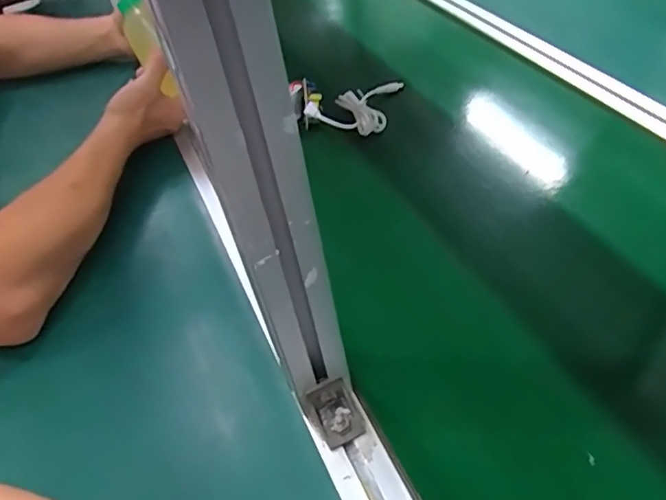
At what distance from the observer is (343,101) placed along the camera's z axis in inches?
26.36

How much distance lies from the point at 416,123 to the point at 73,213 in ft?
1.271

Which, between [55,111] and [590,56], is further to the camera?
[590,56]

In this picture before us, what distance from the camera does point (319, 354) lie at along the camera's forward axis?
1.182ft

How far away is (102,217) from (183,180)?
10.2 cm

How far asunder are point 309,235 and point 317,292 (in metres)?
0.044

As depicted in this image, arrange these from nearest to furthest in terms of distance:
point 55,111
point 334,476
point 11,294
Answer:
point 334,476, point 11,294, point 55,111

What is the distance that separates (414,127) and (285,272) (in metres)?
0.409

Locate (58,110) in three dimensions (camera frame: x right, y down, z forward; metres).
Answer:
(-0.385, -0.196, 0.770)

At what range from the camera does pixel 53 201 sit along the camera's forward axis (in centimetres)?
49.8

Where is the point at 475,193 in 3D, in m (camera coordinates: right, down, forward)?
(0.178, -0.071, 0.689)

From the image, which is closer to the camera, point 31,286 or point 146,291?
point 31,286

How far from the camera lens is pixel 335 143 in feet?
2.105

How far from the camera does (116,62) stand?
33.36 inches

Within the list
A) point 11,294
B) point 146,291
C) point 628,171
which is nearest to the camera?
point 11,294

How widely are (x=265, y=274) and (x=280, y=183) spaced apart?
57 mm

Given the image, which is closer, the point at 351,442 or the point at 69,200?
the point at 351,442

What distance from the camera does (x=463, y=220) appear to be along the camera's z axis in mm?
696

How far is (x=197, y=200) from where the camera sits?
62.9cm

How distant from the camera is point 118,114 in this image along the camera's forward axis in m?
0.618

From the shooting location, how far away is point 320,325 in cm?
34.2

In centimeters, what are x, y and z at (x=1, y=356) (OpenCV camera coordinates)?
(-29.1, 9.4, 48.2)

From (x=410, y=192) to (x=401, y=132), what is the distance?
7.6cm
